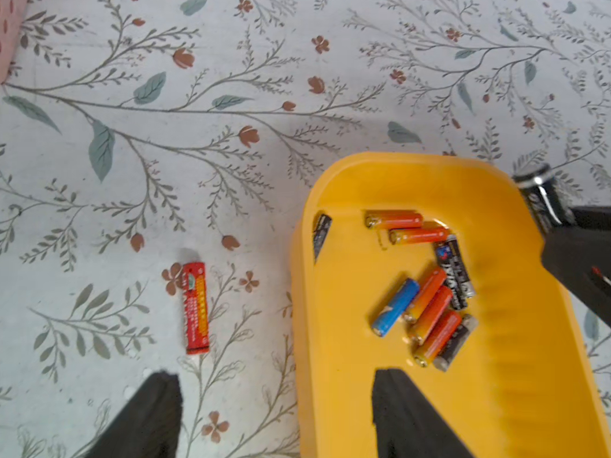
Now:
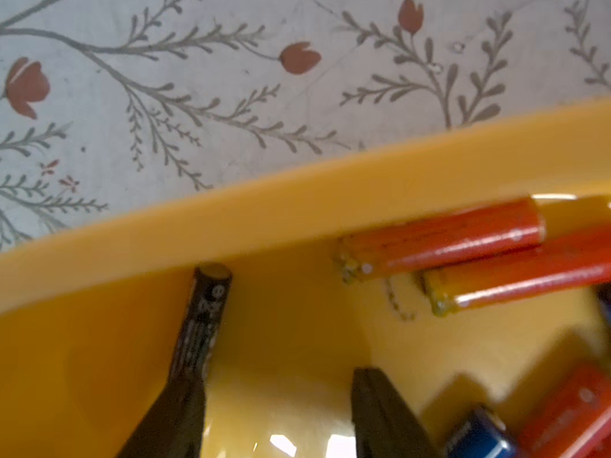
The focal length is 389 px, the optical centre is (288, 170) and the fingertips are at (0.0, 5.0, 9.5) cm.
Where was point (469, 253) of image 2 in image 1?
[402, 225]
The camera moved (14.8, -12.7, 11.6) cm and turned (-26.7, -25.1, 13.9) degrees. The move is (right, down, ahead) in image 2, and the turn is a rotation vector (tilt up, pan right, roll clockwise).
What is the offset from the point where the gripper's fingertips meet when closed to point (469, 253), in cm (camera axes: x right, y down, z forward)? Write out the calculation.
In image 1: (402, 225)
Lens distortion: small
Corrected for the turn = (402, 225) rotated by (26.7, 25.1, -13.9) degrees = (640, -43)
Parallax in y = -43 − 253 = -296 px
Pixels from centre = -43 − 170 = -213 px
Depth = (focal length × move down − pixels from centre × move ahead) ÷ parallax = (389 × (-12.7) − (-213) × 11.6) ÷ (-296) = (-4940.3 − (-2470.8)) ÷ (-296) = -2469.5 ÷ (-296) = 8.3 cm
Right of the camera = (x − centre x) × depth ÷ focal length = (469 − 288) × 8.3 ÷ 389 = 3.9 cm
Down from the camera = (y − centre y) × depth ÷ focal length = (253 − 170) × 8.3 ÷ 389 = 1.8 cm
From the fingertips = (right, down, depth) − fingertips = (3.9, 1.8, 8.3) − (0.0, 5.0, 9.5) = (3.9, -3.2, -1.2) cm
Would the fingertips close on that exact spot? no
